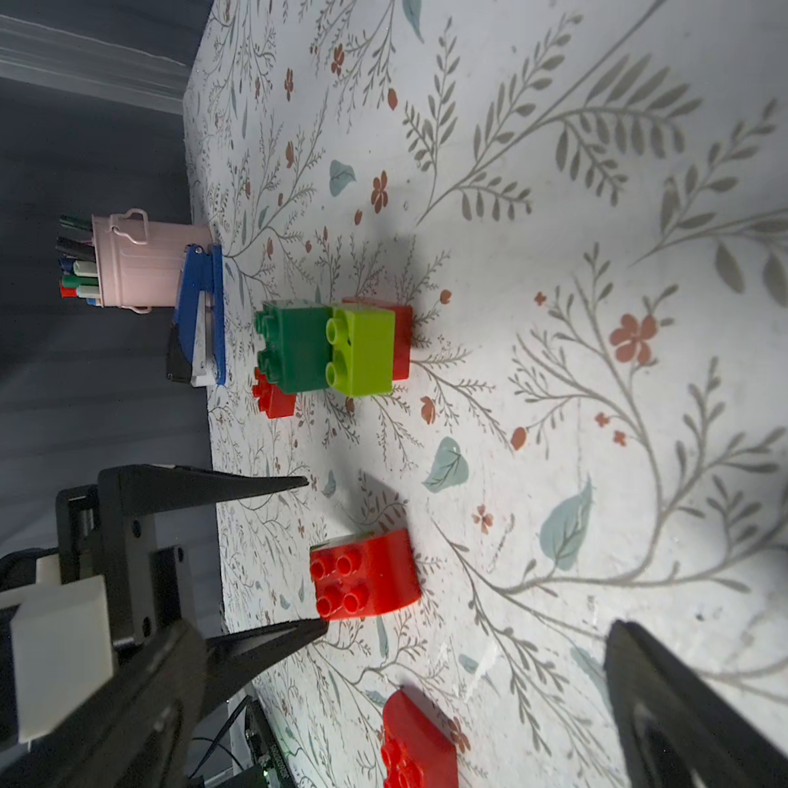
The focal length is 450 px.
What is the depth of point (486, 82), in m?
0.152
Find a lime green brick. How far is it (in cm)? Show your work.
Location: (360, 326)
Edges: (357, 396), (361, 305)
Apparent span = √((361 − 357)² + (396 − 305)²) = 91 px
Physical span ≈ 3.3 cm
Distance from the camera = focal length × physical span ÷ apparent span = 450 × 3.3 ÷ 91 = 16.3 cm
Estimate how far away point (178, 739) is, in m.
0.086
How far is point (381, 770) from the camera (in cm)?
27.0
